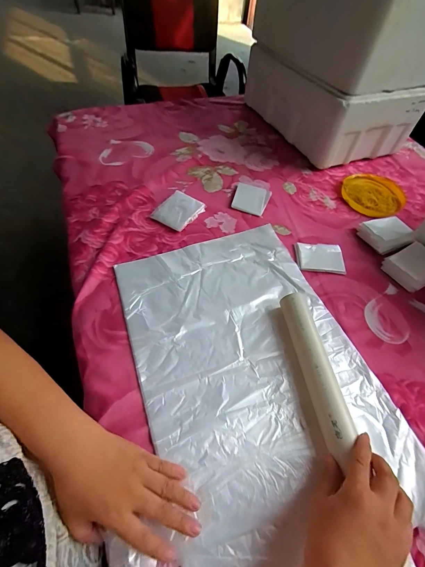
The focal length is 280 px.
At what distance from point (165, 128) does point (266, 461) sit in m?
0.78

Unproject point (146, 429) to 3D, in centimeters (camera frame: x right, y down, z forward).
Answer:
(-8.1, 17.7, 33.7)

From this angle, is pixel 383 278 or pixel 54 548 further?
pixel 383 278

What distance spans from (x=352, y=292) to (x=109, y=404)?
412 millimetres

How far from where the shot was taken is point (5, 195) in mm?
1611

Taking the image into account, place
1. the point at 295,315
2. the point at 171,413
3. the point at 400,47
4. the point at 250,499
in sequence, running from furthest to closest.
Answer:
1. the point at 400,47
2. the point at 295,315
3. the point at 171,413
4. the point at 250,499

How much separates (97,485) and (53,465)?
44 mm

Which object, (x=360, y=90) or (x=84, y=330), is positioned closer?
(x=84, y=330)

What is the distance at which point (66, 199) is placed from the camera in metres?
0.57

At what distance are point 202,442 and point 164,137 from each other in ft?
2.40

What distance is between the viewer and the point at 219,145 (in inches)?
26.70

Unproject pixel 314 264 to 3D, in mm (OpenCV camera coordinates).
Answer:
(180, -33, 491)

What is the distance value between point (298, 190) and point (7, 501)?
25.50 inches

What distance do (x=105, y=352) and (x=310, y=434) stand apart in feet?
0.94

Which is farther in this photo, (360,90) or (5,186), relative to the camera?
(5,186)

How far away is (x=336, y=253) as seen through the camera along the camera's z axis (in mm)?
513

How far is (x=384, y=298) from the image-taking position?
1.539ft

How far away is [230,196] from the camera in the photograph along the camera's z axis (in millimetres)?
592

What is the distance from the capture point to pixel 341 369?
1.280 feet

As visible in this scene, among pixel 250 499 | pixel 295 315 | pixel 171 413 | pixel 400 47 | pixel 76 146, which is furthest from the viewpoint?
pixel 76 146

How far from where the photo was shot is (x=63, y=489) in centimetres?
25.9

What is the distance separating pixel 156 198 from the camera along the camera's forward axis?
1.919ft

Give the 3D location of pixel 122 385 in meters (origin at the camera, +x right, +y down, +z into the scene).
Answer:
(-0.119, 0.135, 0.367)
